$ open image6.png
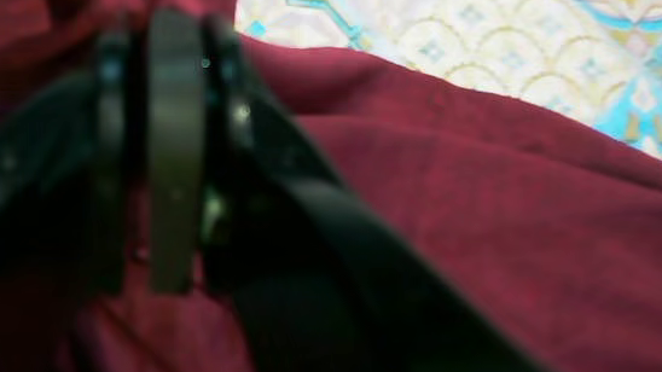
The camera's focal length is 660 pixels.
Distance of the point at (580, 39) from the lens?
about 34.1 centimetres
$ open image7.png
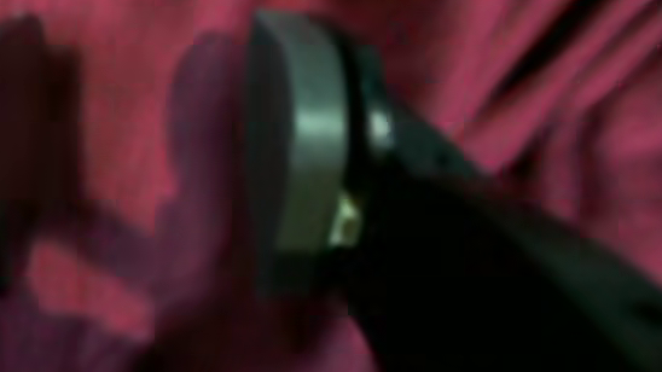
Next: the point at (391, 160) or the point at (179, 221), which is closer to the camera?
the point at (391, 160)
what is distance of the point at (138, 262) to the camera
about 12.7 centimetres
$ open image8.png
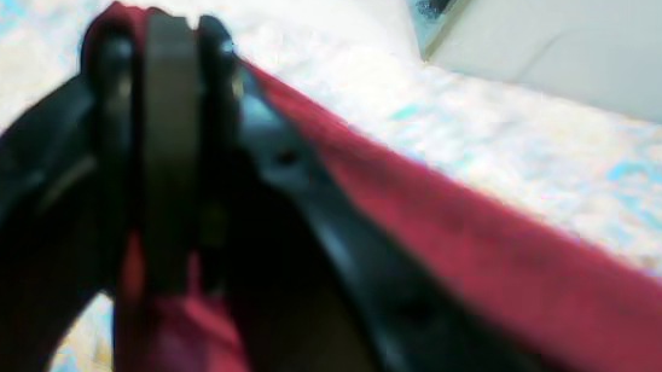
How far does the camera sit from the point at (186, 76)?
about 9.8 centimetres
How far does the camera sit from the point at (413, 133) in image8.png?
about 70.8 centimetres
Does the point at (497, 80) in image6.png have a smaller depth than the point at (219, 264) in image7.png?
no
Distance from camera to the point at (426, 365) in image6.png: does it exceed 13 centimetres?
no
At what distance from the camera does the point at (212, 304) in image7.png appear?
about 13.2 centimetres
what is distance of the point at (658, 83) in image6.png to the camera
about 35.0 centimetres
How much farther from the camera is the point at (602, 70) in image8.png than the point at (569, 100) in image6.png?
48.5 centimetres
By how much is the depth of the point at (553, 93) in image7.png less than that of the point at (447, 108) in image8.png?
61.5 centimetres
